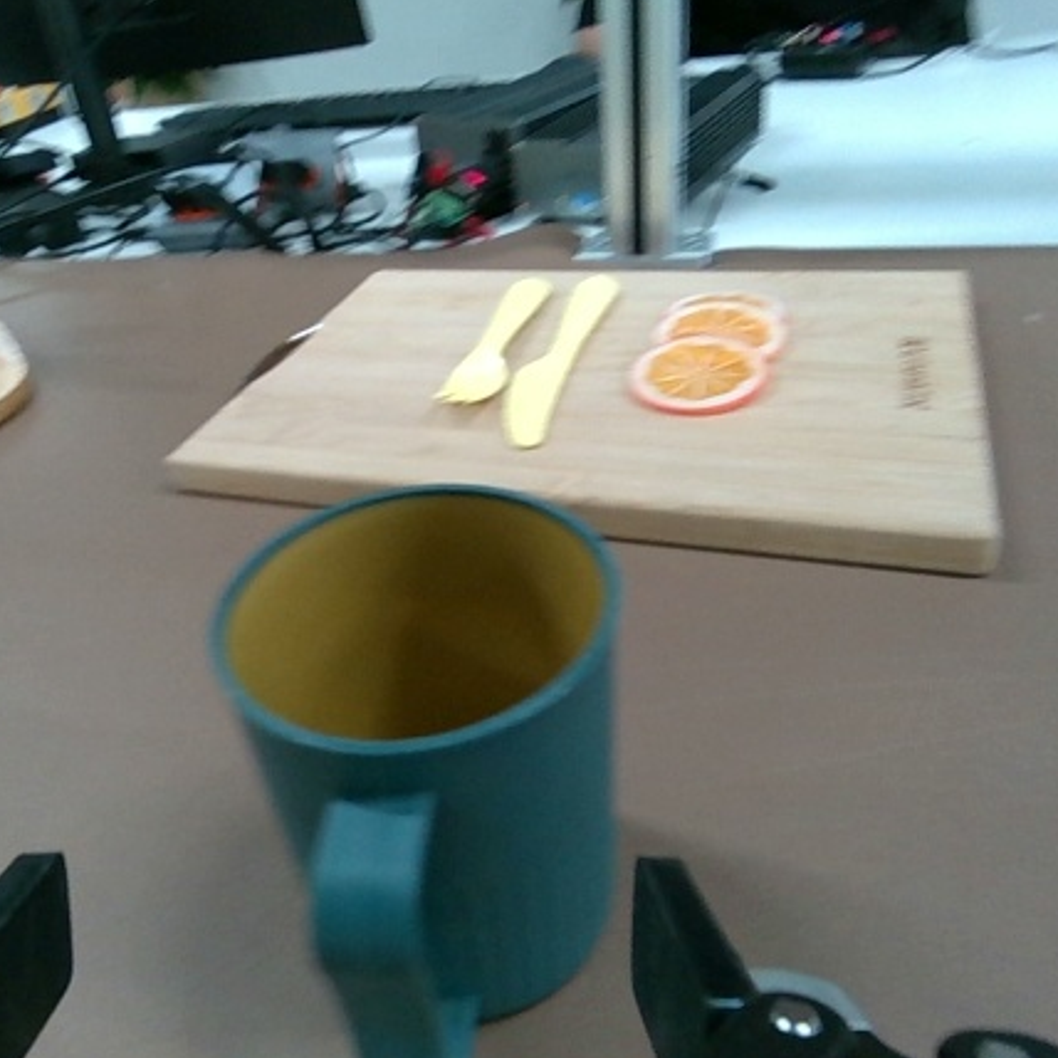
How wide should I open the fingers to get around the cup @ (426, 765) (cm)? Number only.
6.6
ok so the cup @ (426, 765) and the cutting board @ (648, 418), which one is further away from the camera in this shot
cutting board
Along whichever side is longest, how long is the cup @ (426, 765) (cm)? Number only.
11.8
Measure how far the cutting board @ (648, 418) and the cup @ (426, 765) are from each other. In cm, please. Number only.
27.3
